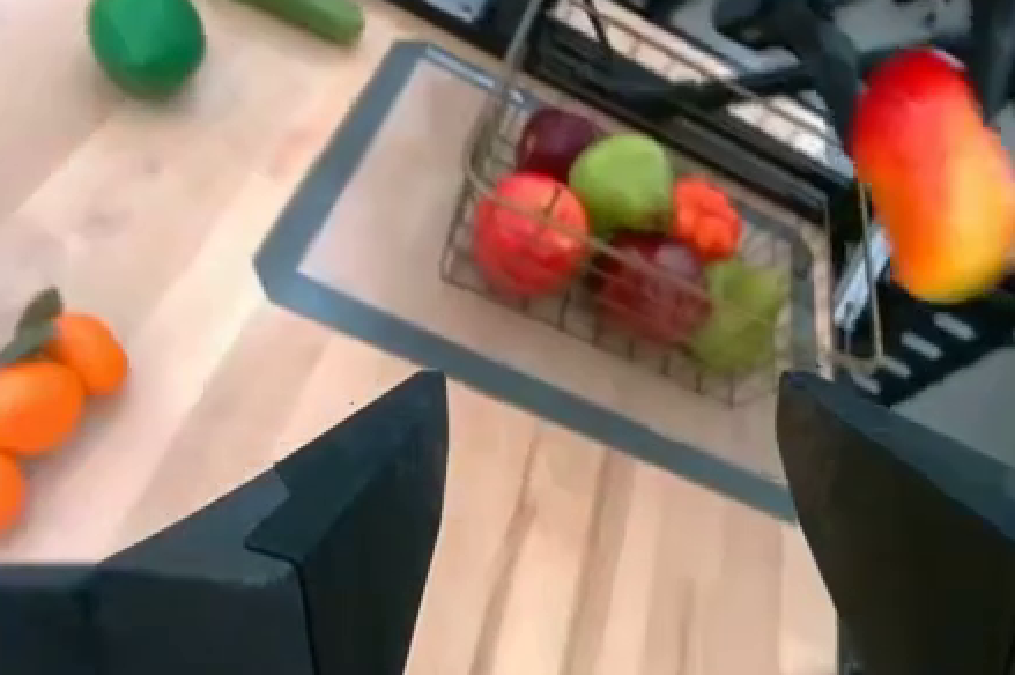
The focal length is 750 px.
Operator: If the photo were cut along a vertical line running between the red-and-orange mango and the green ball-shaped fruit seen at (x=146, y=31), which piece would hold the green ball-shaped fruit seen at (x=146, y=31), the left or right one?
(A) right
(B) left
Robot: (B)
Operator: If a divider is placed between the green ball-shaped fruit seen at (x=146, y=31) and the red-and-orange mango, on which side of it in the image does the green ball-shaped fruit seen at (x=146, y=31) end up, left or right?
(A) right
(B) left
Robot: (B)
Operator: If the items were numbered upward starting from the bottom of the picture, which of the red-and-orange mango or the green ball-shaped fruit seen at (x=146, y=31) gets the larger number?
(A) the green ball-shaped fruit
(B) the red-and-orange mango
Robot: (A)
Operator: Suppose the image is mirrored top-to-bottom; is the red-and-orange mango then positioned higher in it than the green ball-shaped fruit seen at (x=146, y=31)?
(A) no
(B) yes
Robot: (B)
